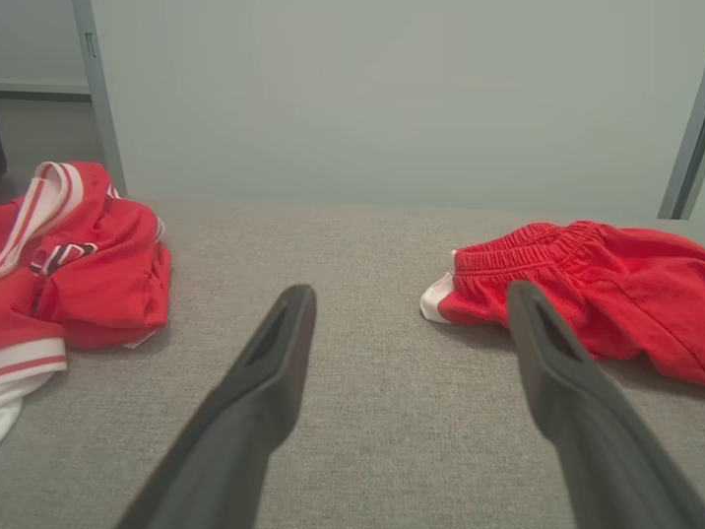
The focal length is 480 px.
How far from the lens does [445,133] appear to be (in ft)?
2.565

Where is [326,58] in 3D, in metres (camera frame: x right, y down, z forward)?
(-0.038, -0.311, 0.742)

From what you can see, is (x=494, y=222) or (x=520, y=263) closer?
(x=520, y=263)

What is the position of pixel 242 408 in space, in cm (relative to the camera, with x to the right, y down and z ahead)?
(-1.6, 2.1, 7.5)

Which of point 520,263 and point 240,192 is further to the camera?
point 240,192

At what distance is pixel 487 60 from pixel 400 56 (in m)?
0.134

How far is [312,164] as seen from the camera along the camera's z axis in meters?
0.826

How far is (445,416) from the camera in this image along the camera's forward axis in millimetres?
257

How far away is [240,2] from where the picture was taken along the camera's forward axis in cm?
71.6

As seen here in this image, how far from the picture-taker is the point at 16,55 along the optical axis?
260.5 cm

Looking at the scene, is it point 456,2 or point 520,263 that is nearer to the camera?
point 520,263

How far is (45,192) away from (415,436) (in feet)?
1.012

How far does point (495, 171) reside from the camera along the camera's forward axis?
2.638 feet

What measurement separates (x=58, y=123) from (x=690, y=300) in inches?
105.90

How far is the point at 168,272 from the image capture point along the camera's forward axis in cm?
36.1

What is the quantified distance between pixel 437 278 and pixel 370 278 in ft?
0.169

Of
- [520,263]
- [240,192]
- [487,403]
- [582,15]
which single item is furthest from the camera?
[240,192]

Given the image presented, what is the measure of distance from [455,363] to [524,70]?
1.973 feet

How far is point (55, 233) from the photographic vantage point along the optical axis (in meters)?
0.342

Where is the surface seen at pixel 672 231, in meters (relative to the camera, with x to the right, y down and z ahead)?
(0.333, -0.035, 0.467)

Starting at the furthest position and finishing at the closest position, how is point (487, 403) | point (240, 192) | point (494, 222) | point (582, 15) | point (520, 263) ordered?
point (240, 192)
point (582, 15)
point (494, 222)
point (520, 263)
point (487, 403)

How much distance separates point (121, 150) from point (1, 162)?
3.543ft

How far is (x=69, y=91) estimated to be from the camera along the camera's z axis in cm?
267.7
